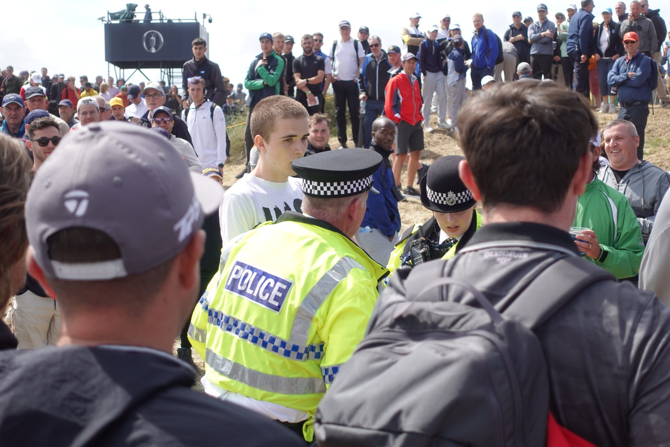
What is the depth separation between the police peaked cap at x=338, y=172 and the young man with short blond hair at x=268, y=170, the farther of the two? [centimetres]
about 90 centimeters

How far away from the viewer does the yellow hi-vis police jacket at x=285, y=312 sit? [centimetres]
about 246 centimeters

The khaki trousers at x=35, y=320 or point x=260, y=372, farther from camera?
the khaki trousers at x=35, y=320

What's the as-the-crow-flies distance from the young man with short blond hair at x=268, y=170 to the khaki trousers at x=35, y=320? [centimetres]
about 110 centimeters

